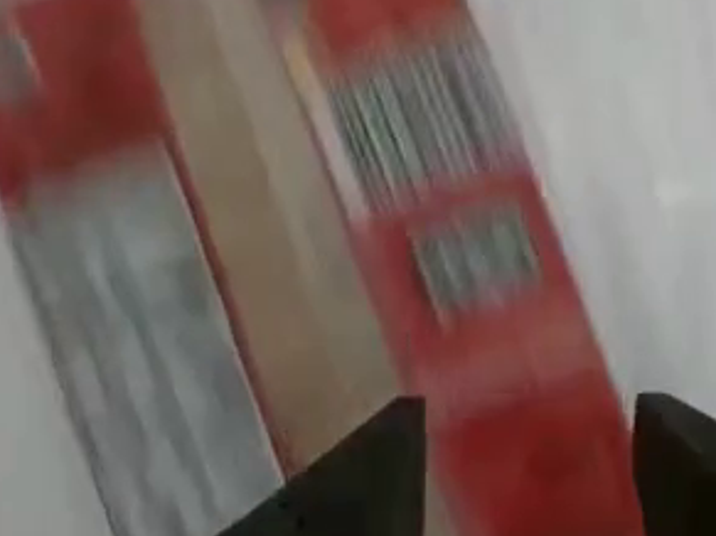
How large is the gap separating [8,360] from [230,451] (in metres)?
0.053

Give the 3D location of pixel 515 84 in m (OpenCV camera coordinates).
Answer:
(0.034, -0.039, 0.169)

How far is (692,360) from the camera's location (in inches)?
6.31

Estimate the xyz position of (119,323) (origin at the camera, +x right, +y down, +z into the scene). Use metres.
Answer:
(-0.046, 0.011, 0.161)

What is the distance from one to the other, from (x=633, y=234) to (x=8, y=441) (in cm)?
13.8

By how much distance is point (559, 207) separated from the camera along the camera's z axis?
0.166 metres

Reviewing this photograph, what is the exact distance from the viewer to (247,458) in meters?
0.156

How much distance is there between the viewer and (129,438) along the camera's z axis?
0.162 m

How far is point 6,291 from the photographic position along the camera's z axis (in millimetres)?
176

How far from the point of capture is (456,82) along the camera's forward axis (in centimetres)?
15.8

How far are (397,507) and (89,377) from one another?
0.102 m

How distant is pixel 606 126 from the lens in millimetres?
167

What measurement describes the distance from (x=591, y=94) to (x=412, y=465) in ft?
0.359

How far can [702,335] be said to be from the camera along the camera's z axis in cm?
16.0

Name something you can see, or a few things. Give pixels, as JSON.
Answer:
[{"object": "packet", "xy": [276, 212]}]
